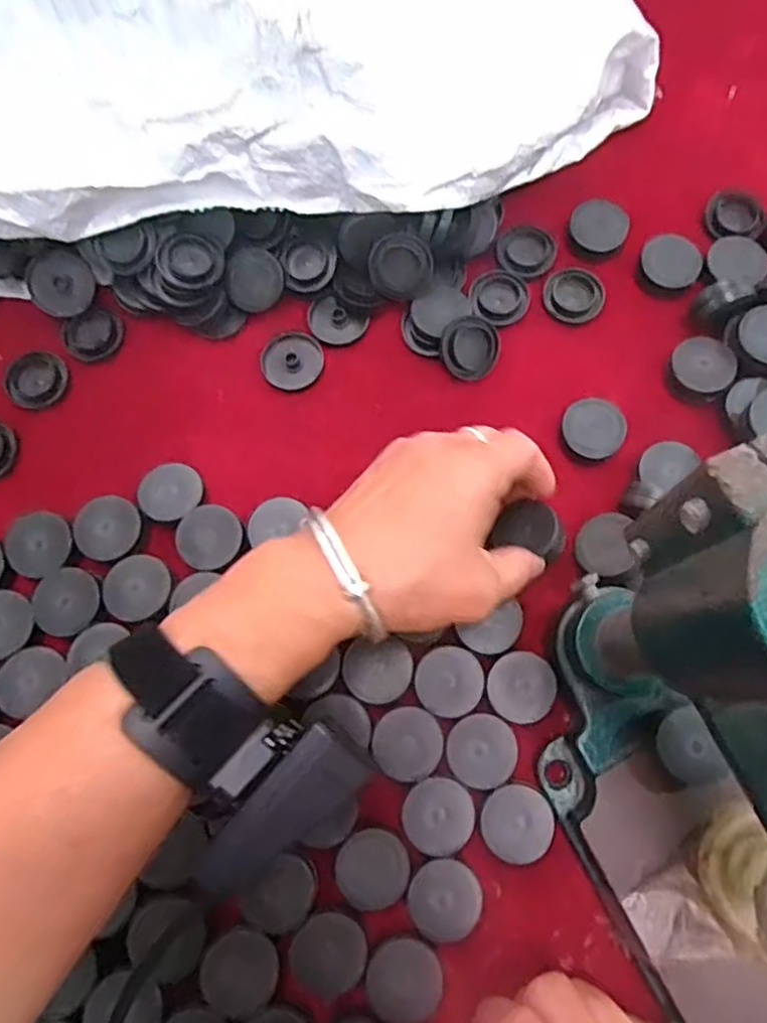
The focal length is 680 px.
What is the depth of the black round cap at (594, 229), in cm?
38.2
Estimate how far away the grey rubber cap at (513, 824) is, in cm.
30.6
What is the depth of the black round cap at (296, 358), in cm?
37.0
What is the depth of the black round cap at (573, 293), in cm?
37.6
